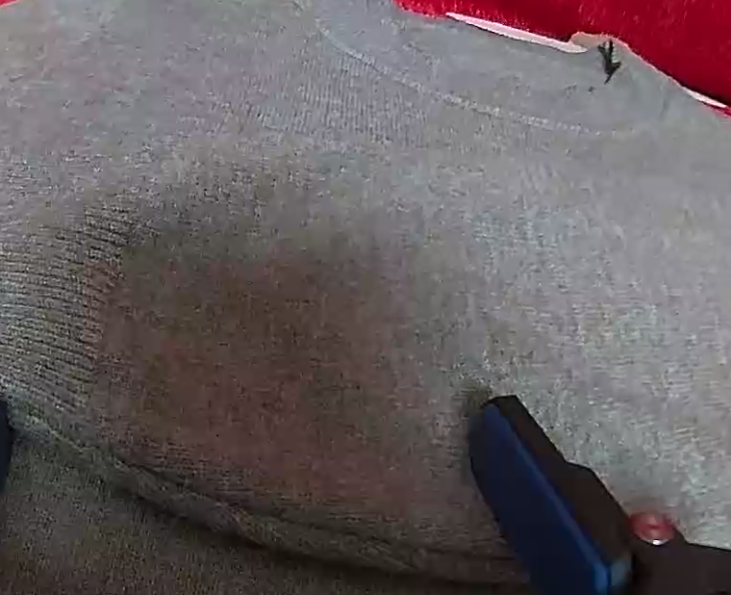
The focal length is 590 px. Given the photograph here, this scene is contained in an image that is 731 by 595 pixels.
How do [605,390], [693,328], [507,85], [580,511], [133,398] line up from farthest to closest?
[507,85] → [693,328] → [605,390] → [133,398] → [580,511]

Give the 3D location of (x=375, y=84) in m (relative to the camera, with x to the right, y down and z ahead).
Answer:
(0.005, -0.076, 0.205)

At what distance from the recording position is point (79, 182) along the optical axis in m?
0.144

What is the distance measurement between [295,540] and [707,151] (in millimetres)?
234

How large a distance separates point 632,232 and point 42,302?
0.174m

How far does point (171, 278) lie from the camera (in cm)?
13.0

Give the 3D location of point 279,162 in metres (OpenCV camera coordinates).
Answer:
(-0.025, -0.039, 0.167)

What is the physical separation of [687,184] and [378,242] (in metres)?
0.141

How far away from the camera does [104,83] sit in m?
0.175

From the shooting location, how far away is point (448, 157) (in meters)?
0.185

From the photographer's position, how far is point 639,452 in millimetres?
132

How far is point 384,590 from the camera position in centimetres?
10.3

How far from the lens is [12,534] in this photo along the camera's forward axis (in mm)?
91

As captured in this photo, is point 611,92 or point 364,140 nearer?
point 364,140

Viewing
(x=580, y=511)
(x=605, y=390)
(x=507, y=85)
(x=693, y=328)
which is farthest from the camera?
(x=507, y=85)

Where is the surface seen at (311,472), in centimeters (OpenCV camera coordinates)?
(-1.0, 3.4, 11.1)

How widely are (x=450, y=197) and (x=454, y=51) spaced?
0.096 meters

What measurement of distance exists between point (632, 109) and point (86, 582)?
259 mm

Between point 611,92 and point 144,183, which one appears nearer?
point 144,183

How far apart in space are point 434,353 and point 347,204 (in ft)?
0.165

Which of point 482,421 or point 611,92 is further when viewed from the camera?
point 611,92

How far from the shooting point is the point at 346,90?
19.8 cm

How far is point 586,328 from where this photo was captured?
152mm
